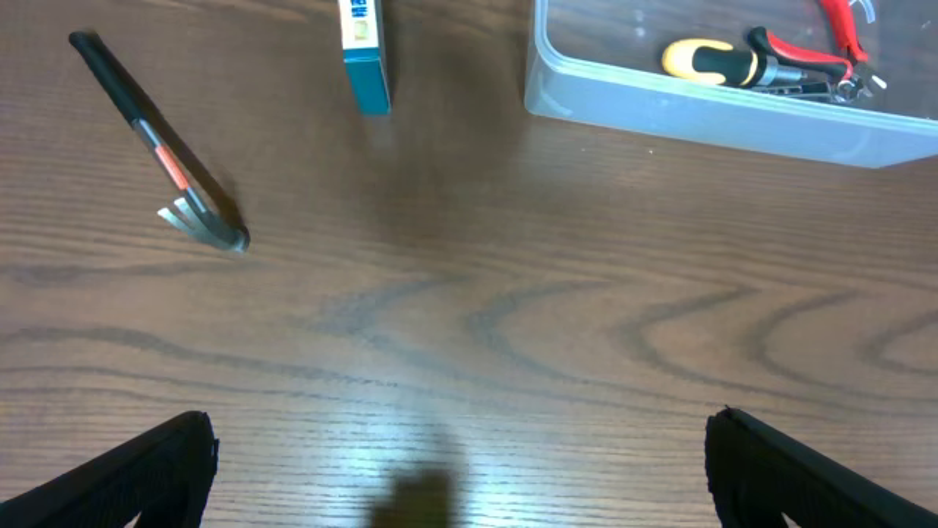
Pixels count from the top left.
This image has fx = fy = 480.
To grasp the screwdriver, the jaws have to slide right.
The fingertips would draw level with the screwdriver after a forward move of 29.4 centimetres.
